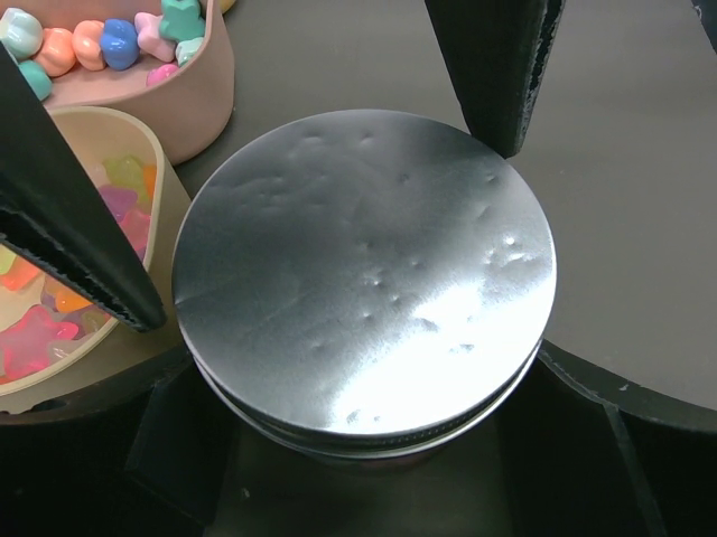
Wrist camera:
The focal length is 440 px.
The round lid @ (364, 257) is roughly 3.0 inches across.
